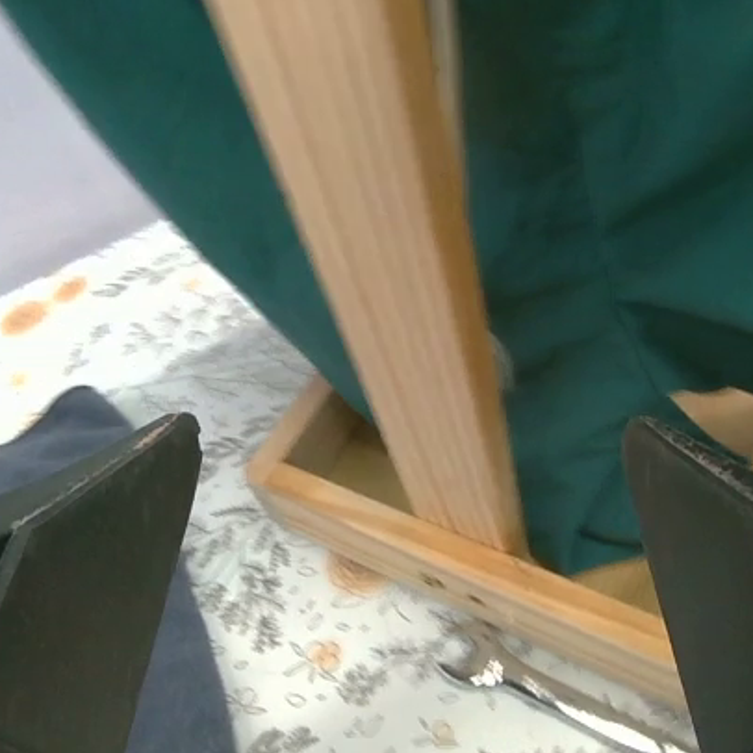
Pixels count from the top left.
1. Which side of the fingers is the wrench located at [488, 666] on, and how far over? [cm]
Right 3.4 cm
2. How far apart are the jaw tips and the green garment located at [748, 104]? [cm]
14.1 cm
3. Tell me how much farther the gripper must advance to line up with the wrench located at [488, 666]. [cm]
1.6 cm
